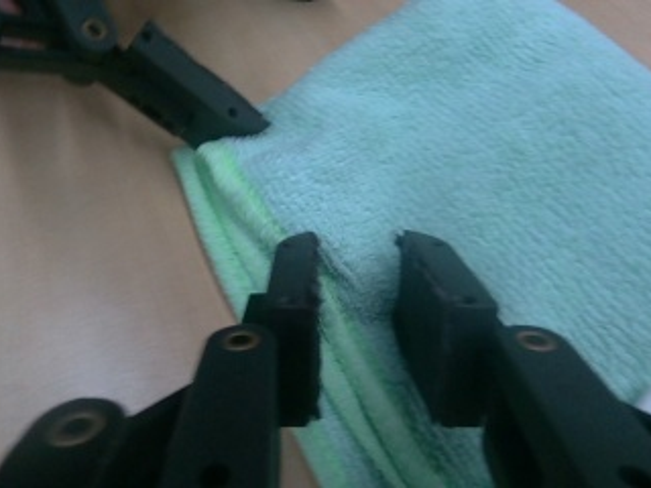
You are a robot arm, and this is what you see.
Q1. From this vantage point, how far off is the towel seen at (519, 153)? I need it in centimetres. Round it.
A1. I'd say 12 cm.

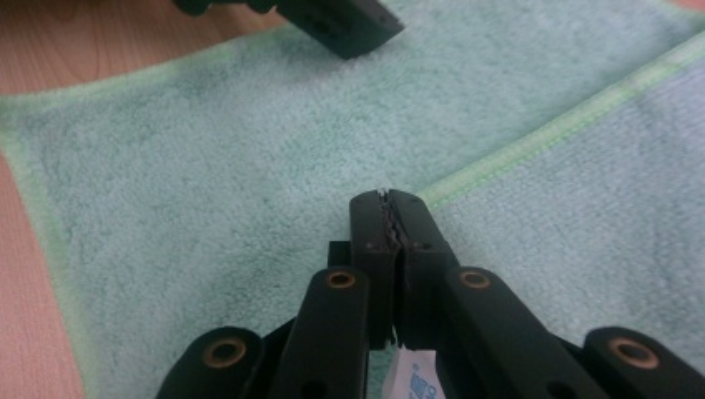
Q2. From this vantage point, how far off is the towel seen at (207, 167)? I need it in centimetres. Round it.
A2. I'd say 13 cm.

